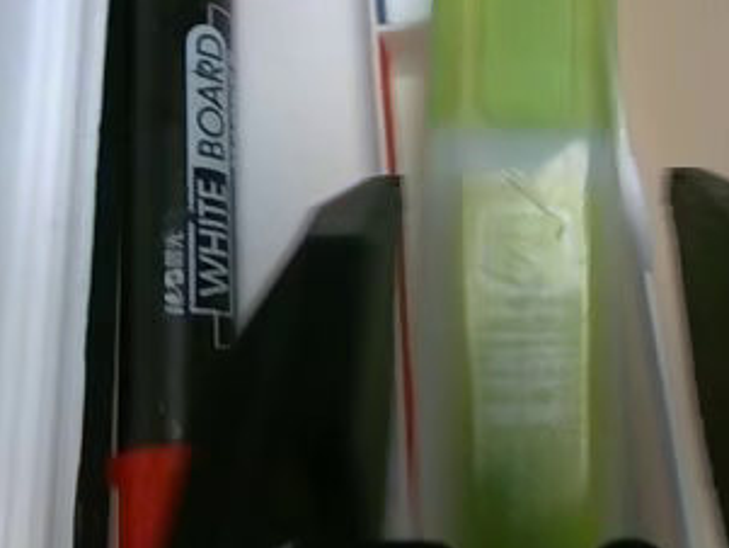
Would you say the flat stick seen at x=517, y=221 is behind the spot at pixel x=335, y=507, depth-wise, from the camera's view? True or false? True.
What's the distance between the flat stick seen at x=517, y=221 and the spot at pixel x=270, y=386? Roughly 59 millimetres.
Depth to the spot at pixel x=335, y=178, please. Roughly 162 millimetres.
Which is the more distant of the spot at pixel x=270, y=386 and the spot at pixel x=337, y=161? The spot at pixel x=337, y=161.
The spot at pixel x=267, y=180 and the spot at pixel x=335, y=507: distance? Roughly 90 millimetres.
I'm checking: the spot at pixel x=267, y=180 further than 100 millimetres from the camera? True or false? True.
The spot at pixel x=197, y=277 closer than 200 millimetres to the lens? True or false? True.
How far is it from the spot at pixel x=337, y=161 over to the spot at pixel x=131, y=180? Roughly 34 millimetres.
